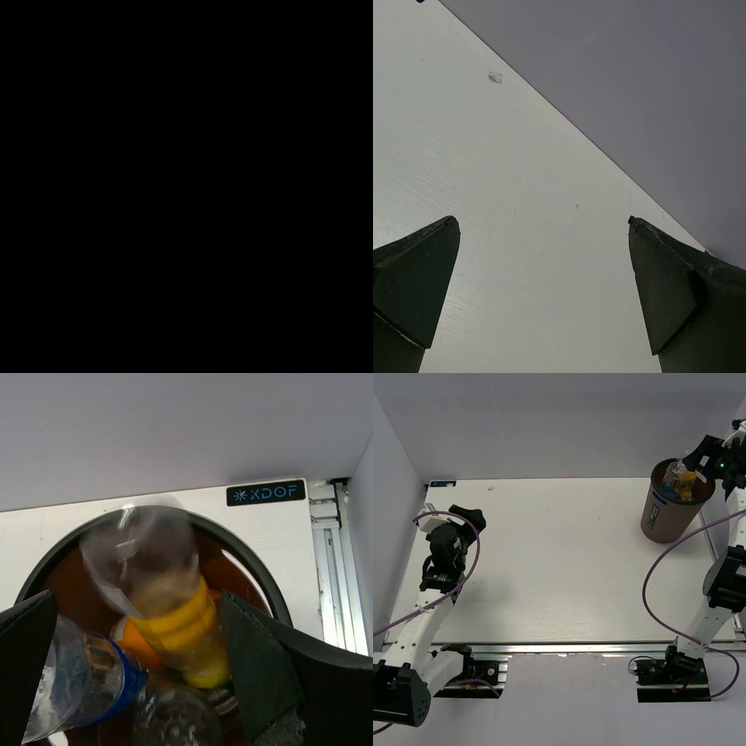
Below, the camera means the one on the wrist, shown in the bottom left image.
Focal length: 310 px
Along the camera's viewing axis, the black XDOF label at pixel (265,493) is 45 centimeters out.
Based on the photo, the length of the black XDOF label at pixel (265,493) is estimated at 11 centimeters.
